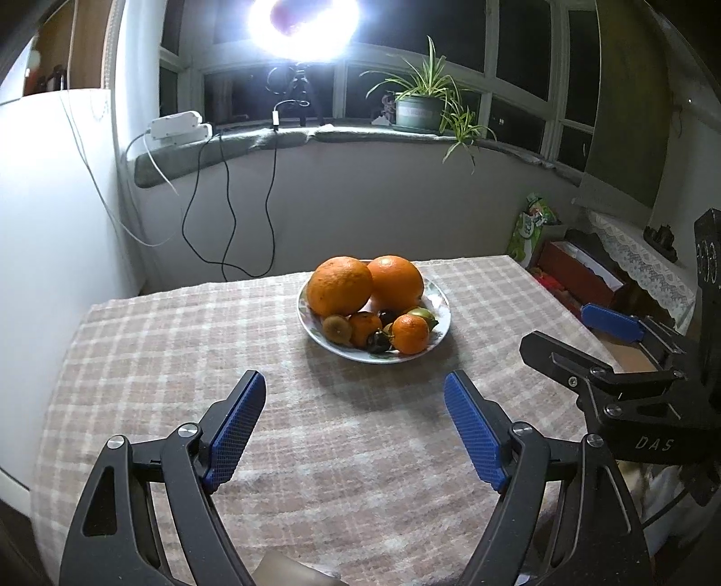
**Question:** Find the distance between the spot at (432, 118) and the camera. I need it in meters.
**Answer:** It's roughly 0.600 m from the lens.

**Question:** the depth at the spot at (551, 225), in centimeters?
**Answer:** The spot at (551, 225) sits about 74.9 cm away.

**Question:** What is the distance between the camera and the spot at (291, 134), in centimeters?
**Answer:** The camera is 51.1 cm from the spot at (291, 134).

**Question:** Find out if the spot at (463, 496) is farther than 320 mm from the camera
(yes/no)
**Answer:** no

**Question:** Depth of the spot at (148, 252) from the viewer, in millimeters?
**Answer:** 554 mm or so.

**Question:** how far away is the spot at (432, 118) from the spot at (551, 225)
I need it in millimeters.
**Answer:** My estimate is 537 mm.

